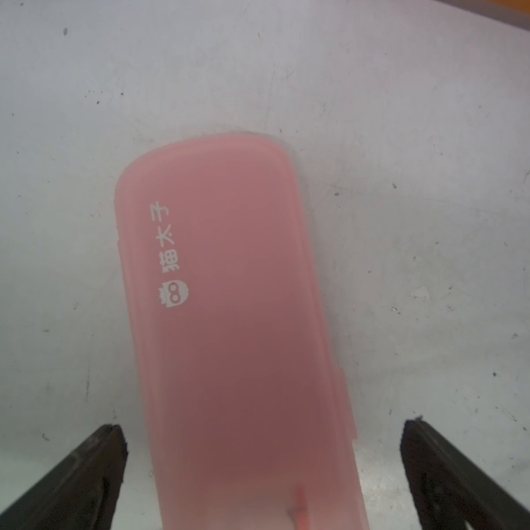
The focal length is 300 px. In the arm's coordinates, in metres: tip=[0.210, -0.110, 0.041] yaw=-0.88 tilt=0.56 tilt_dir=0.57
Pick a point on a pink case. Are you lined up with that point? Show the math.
Pink case: at (250, 420)
Where the gripper would land: (248, 403)
Gap right in the image ≈ 0.001 m
Gap up in the image ≈ -0.007 m
Image right, in the arm's axes = (cos(yaw), sin(yaw)) = (cos(-0.88), sin(-0.88)) = (0.637, -0.771)
Image up, in the arm's axes = (-sin(yaw), cos(yaw)) = (0.771, 0.637)
Move = gap right × image right + gap up × image up = 0.001 × (0.637, -0.771) + (-0.007) × (0.771, 0.637) = (-0.005, -0.005) m
Target = tip + move = (0.210, -0.110) + (-0.005, -0.005) = (0.205, -0.115) m
Distance to move = √((-0.005)² + (-0.005)²) = 0.007 m
Lined up (within 0.02 m)? 0.007 < 0.02, so yes
